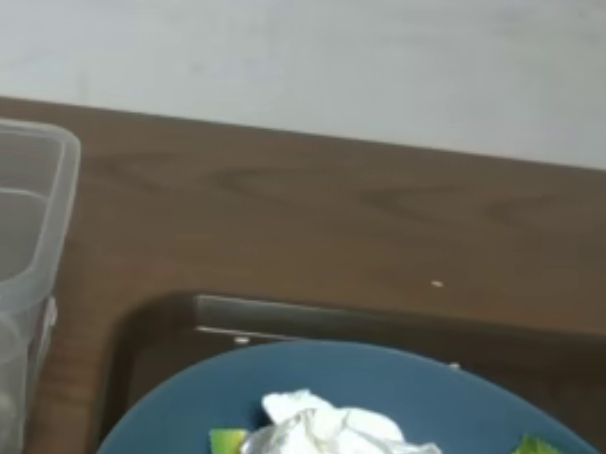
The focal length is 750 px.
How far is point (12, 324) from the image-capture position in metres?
0.23

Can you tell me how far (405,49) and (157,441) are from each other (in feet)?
1.41

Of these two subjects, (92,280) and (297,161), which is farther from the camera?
(297,161)

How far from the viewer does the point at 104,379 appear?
0.33 m

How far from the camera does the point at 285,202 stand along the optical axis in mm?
517

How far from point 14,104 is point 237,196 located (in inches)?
8.13

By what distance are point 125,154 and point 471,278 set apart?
0.834 feet

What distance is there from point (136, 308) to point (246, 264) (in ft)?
0.29

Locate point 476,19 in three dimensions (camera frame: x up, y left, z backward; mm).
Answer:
(162, -133, -605)

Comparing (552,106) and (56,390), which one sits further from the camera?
(552,106)

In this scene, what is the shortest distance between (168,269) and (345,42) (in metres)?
0.27

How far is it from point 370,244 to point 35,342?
275 mm

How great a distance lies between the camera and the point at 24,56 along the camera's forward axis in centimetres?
57.1

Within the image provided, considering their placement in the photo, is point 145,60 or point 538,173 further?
point 538,173

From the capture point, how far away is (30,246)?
34.5 centimetres

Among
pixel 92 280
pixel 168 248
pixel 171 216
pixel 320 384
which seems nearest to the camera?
pixel 320 384

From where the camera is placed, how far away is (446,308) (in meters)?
0.44

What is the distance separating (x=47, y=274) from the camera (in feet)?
0.77

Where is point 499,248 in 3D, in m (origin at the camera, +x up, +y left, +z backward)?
(-0.015, -0.131, -0.522)

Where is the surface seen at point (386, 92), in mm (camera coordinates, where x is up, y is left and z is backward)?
(110, -66, -627)

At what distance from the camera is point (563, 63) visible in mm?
633

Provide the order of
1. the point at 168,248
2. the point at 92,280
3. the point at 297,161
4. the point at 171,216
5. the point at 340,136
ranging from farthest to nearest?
the point at 340,136, the point at 297,161, the point at 171,216, the point at 168,248, the point at 92,280

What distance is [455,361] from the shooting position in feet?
1.31
